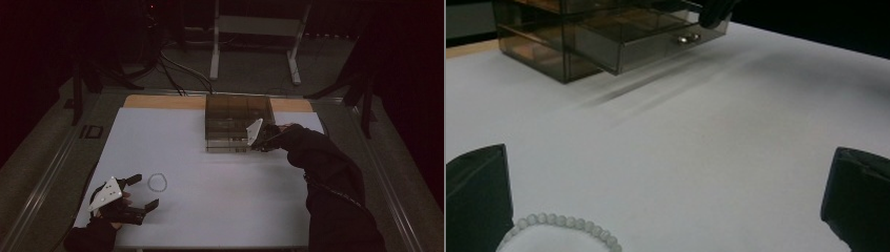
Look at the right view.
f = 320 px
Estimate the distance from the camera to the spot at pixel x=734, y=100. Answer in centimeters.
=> About 36.0 cm from the camera.
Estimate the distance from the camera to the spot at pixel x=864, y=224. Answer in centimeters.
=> About 7.9 cm from the camera.
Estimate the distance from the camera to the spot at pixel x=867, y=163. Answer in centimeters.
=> About 8.0 cm from the camera.
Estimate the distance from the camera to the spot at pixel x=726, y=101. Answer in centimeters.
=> About 35.5 cm from the camera.
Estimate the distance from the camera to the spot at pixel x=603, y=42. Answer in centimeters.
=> About 29.7 cm from the camera.
